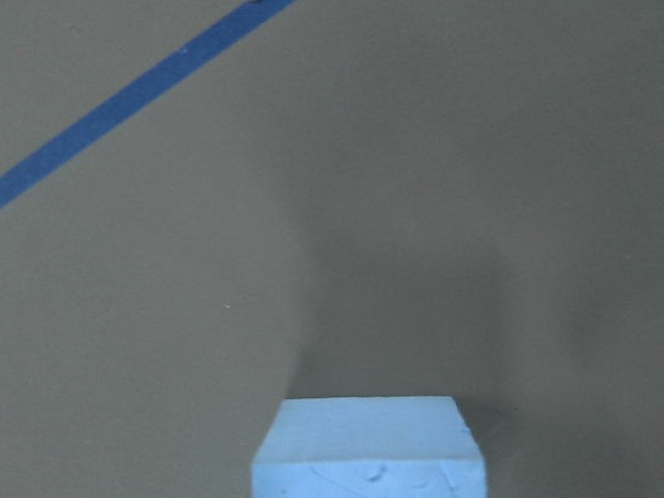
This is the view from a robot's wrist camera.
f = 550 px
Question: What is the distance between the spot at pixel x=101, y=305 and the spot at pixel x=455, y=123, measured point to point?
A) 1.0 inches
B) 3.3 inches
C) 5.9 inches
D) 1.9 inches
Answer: C)

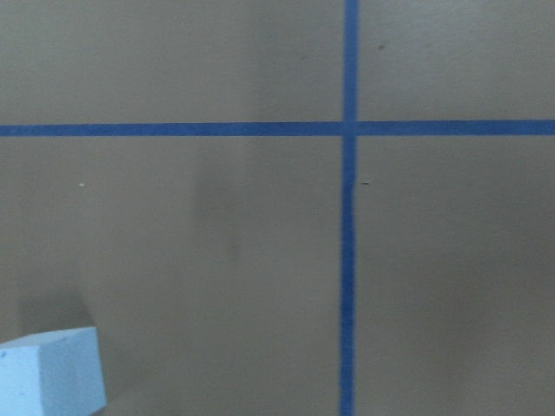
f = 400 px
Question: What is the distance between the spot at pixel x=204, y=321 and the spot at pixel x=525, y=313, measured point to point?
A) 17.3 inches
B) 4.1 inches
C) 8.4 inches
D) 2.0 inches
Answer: C)

